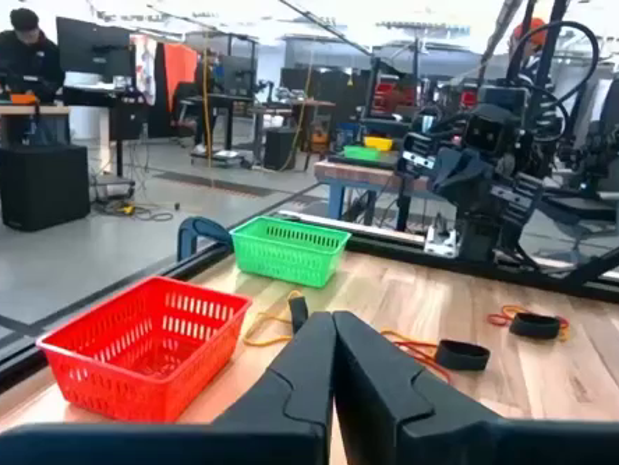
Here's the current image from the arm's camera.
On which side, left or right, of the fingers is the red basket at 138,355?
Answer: left
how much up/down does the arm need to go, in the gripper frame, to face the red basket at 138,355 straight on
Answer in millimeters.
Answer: down 178
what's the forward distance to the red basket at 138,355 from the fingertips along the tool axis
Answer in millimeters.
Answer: 270
